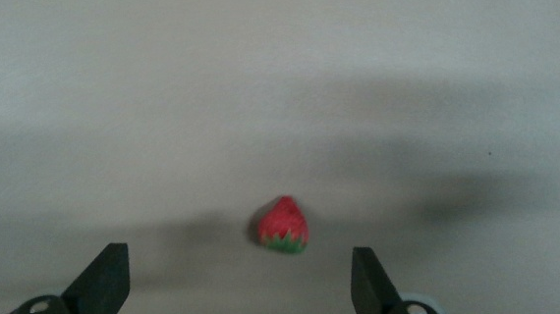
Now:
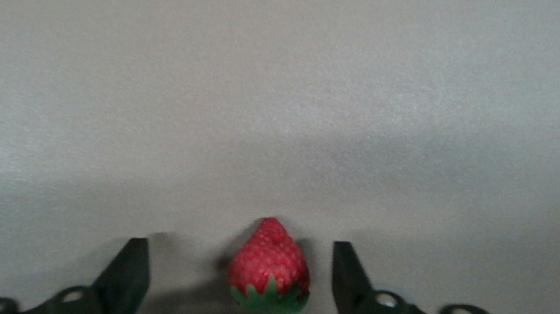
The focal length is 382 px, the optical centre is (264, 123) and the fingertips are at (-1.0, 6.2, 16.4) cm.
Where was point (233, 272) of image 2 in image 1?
[262, 226]
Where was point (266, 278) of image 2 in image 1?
[285, 231]
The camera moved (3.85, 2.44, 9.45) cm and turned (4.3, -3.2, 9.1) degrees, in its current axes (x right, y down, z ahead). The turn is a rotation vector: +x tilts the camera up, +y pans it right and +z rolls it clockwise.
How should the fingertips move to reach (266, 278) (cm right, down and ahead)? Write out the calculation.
In image 1: (285, 231)
Lens distortion: small
With the camera's turn undone = (285, 231) rotated by (-4.3, 3.2, -9.1) degrees = (327, 257)
Parallax in x = 327 − 266 = 61 px
Pixels from centre = 327 − 264 = 63 px
Depth = (focal length × move right − pixels from centre × move ahead) ÷ parallax = (382 × 3.85 − 63 × 9.45) ÷ 61 = (1470.7 − 595.35) ÷ 61 = 875.35 ÷ 61 = 14.3 cm
Right of the camera = (x − centre x) × depth ÷ focal length = (266 − 264) × 14.3 ÷ 382 = 0.1 cm
Down from the camera = (y − centre y) × depth ÷ focal length = (278 − 123) × 14.3 ÷ 382 = 5.8 cm
Offset = (right, down, depth) − fingertips = (0.1, 5.8, 14.3) − (-1.0, 6.2, 16.4) = (1.1, -0.4, -2.1) cm
Is that point where the fingertips would close? yes
